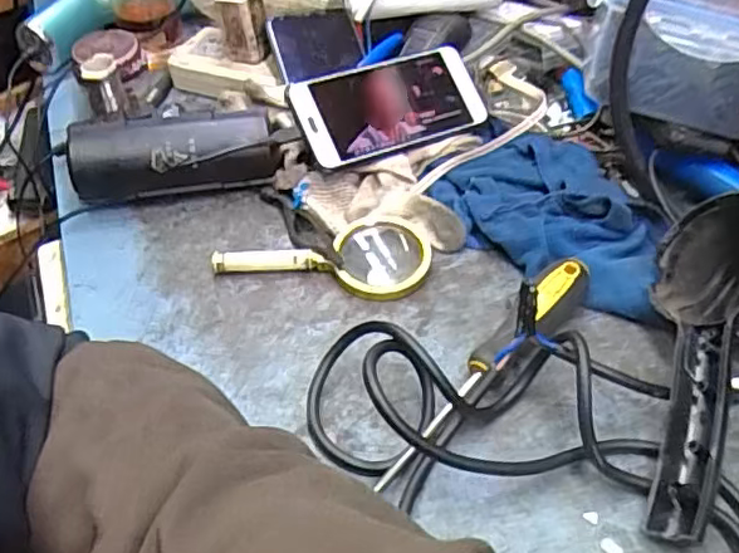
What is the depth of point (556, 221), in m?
0.504
